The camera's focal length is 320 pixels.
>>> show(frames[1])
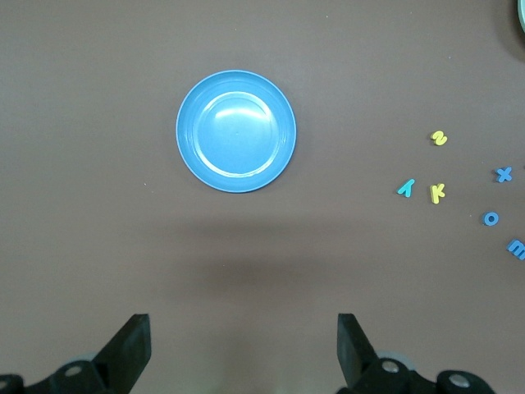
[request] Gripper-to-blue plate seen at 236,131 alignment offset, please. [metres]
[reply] left: 0.038 and up: 0.145
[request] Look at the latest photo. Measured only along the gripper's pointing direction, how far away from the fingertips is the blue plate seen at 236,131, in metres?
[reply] 0.386
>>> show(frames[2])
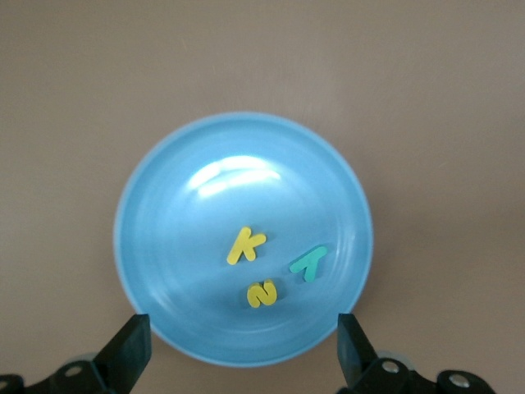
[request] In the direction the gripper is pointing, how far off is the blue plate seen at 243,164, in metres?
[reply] 0.103
